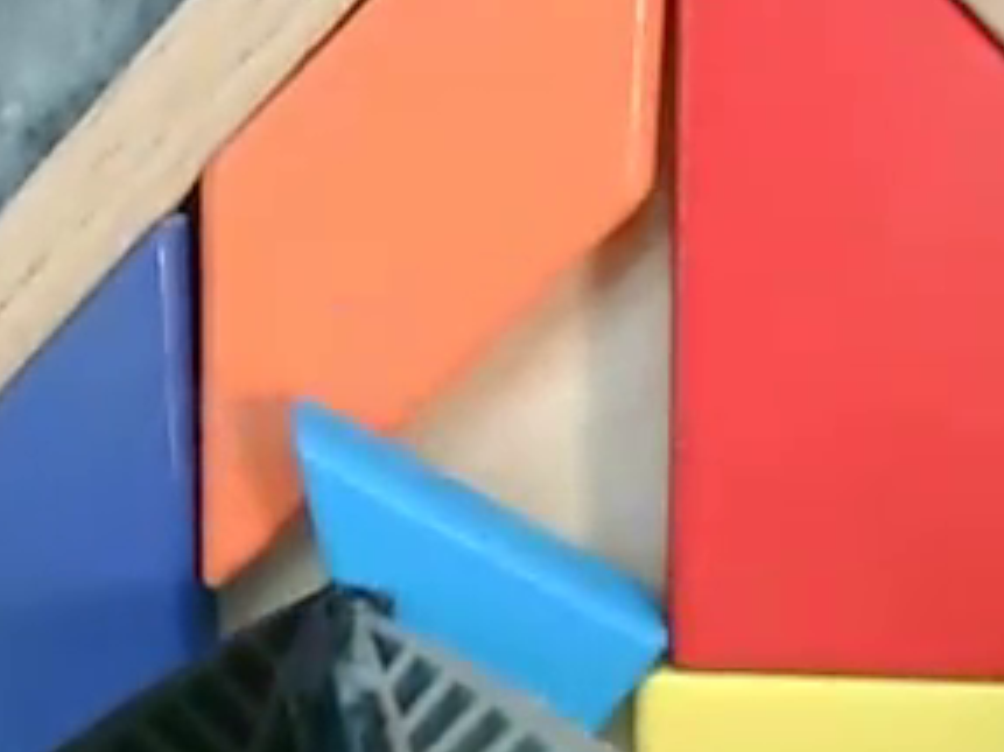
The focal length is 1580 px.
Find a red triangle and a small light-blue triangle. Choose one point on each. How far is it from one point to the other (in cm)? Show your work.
Red triangle: at (998, 435), depth ~ 11.8 cm
Small light-blue triangle: at (533, 610), depth ~ 12.5 cm
Offset across the image ~ 3.7 cm
Depth offset = 12.5 - 11.8 = 0.7 cm
Straight-line distance = sqrt(offset across the image**2 + depth offset**2) = sqrt(3.7**2 + 0.7**2) = 3.8 cm
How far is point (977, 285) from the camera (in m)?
0.116
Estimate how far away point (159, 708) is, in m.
0.111
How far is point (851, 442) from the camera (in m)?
0.120
